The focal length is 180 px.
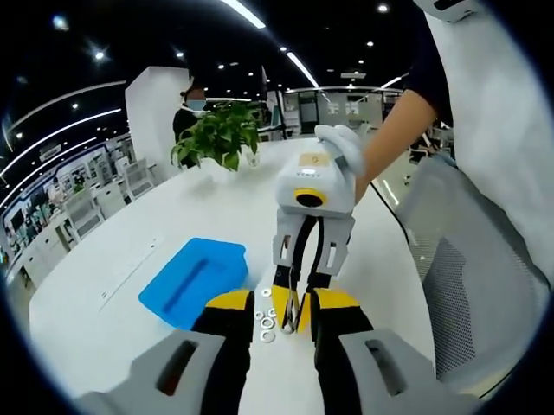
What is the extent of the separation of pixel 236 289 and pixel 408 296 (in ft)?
0.871

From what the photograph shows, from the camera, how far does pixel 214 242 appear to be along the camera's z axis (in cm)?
30.3

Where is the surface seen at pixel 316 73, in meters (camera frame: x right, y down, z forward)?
(1.084, -4.123, 4.353)

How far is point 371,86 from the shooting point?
4255 millimetres

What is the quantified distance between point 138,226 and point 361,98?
6139 mm

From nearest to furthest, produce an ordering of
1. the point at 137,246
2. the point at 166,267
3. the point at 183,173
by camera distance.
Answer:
the point at 166,267 < the point at 137,246 < the point at 183,173

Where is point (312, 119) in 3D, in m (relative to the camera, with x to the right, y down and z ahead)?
(0.991, -2.811, 5.232)

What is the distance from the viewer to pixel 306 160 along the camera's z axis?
144 millimetres

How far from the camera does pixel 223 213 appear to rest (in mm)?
514

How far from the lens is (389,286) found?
0.223m

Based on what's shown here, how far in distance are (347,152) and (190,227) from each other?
0.450 metres

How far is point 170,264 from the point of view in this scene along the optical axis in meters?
0.259

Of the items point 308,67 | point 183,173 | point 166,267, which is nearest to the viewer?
point 166,267

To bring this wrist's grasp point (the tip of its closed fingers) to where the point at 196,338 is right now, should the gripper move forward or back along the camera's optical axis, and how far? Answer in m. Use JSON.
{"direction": "back", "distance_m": 0.060}

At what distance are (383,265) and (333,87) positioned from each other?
19.557 ft

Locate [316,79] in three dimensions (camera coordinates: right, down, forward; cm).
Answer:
(111.0, -400.4, 457.6)

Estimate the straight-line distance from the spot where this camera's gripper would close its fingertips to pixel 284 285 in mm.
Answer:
61

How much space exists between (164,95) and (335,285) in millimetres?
3625

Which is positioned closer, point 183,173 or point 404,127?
point 404,127

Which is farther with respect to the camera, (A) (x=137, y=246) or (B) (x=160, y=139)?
(B) (x=160, y=139)

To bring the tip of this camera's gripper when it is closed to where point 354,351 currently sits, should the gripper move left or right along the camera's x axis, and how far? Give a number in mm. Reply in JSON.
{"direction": "right", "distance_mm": 24}

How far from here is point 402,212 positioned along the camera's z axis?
369mm

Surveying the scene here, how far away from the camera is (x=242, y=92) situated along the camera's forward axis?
178.24 inches

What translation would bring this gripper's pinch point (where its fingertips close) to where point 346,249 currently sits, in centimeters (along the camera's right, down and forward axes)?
(6.2, -1.8, 5.5)

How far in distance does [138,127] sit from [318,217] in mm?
3724

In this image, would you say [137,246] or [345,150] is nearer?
[345,150]

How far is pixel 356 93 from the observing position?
450.4cm
